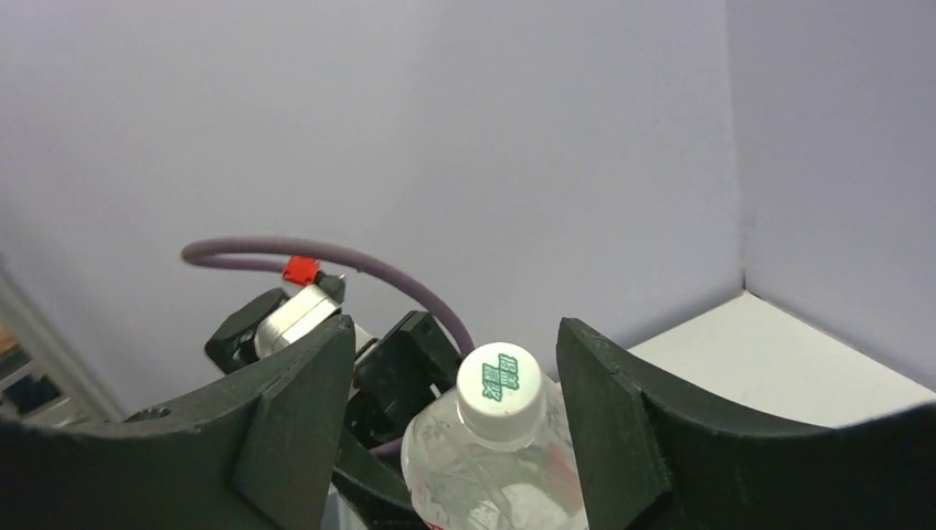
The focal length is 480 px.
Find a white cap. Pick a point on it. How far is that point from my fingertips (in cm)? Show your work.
Where the fingertips would meet: pixel (454, 323), depth: about 14.9 cm
White cap: pixel (501, 403), depth: about 16.4 cm
Forward = object depth - fingertip depth = 16.4 - 14.9 = 1.5 cm
Right of the fingertips: about 1.6 cm
Down from the fingertips: about 2.9 cm
Distance = sqrt(forward^2 + right^2 + down^2) = sqrt(1.5^2 + 1.6^2 + 2.9^2) = 3.6 cm
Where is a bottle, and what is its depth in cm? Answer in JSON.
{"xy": [486, 457], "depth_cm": 18.6}
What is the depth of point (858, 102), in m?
0.578
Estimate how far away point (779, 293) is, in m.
0.830
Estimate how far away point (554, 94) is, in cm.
67.3
